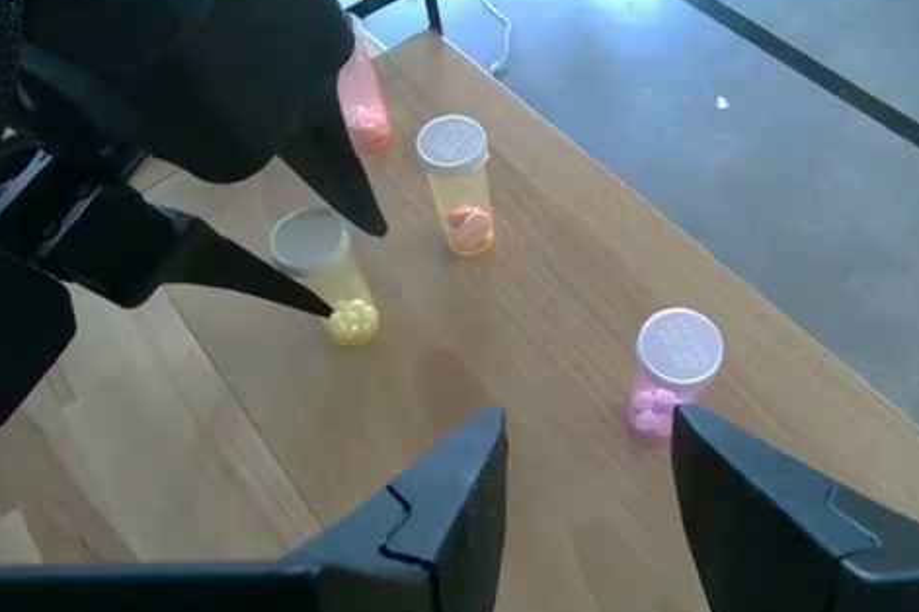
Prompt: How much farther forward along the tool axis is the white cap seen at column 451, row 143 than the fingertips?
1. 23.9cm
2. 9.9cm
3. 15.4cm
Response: 3

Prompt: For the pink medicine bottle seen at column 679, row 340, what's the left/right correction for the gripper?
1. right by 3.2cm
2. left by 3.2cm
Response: 1

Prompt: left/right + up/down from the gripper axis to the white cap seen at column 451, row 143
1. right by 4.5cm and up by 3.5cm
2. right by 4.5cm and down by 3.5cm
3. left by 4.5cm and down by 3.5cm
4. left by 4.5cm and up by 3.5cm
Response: 4

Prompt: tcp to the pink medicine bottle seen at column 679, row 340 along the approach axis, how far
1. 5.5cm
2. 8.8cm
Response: 2

